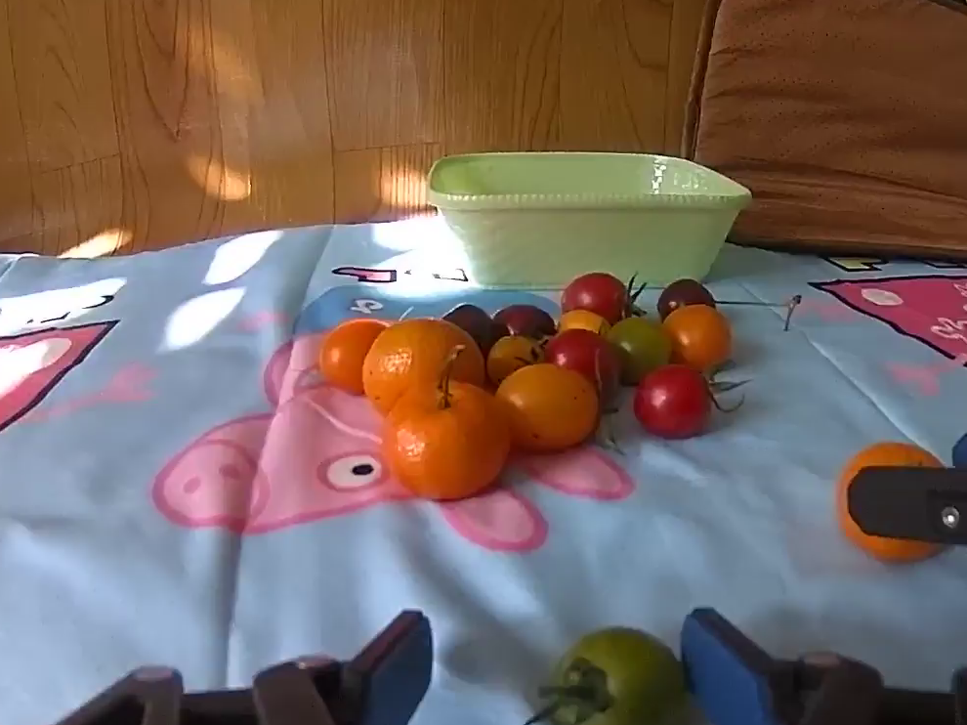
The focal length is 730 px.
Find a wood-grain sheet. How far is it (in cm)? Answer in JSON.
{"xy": [315, 2], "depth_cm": 43.5}
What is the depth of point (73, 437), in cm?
24.5
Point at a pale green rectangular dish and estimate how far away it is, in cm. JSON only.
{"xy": [589, 217], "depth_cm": 34.7}
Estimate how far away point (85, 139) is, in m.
0.45
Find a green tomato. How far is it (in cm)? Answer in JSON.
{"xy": [615, 705], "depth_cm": 13.9}
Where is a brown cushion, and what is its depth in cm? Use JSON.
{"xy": [862, 109], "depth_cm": 54.9}
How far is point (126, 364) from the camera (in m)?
0.30
